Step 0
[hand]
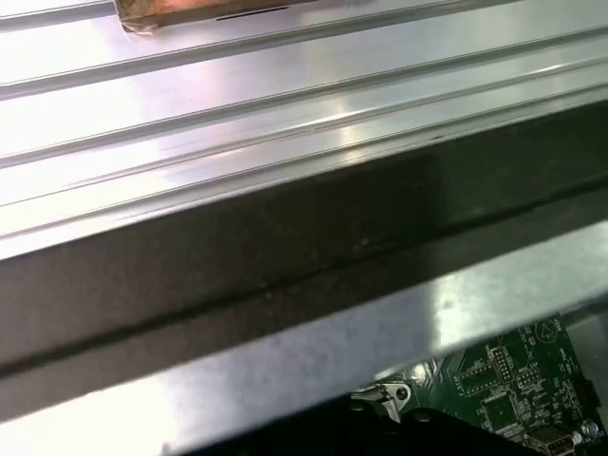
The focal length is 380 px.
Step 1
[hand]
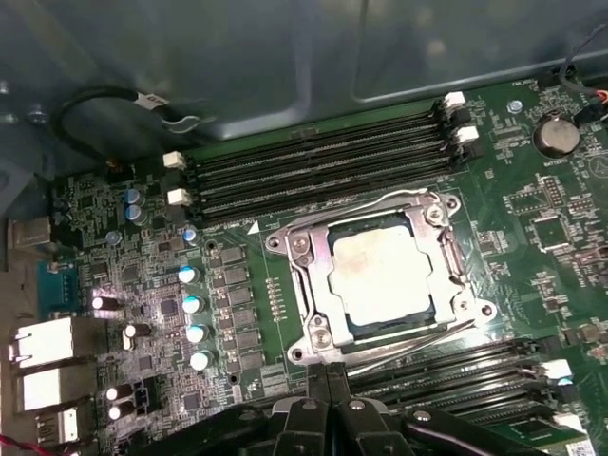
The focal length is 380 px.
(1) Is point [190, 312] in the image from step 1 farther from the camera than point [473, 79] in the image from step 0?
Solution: no
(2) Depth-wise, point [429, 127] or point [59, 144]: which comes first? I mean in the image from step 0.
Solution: point [59, 144]
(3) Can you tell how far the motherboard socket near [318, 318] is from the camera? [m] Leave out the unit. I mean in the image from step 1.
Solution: 0.180
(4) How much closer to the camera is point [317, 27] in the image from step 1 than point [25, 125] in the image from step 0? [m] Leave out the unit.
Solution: 0.048
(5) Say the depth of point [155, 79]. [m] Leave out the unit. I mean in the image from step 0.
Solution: 0.210
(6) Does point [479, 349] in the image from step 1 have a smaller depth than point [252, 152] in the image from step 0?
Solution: yes
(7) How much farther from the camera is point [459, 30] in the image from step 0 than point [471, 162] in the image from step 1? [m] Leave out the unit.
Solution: 0.040
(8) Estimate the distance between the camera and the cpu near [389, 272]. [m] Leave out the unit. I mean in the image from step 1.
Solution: 0.180
